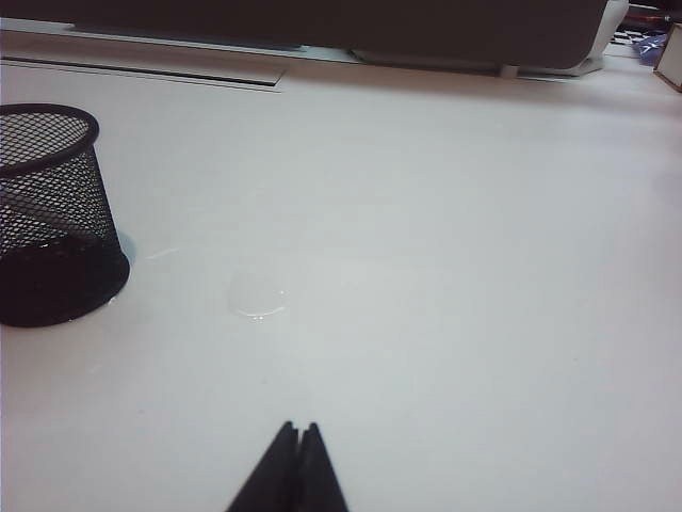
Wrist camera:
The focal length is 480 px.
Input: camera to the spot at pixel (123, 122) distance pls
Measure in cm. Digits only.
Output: 50.2
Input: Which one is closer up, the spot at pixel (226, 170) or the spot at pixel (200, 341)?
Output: spot at pixel (200, 341)
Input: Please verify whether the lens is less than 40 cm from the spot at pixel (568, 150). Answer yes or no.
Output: No
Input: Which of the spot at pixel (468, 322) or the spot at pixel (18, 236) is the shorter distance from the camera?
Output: spot at pixel (18, 236)
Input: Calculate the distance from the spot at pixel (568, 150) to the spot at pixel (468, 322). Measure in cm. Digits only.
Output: 31.2
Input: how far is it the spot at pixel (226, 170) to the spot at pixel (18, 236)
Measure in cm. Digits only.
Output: 20.7
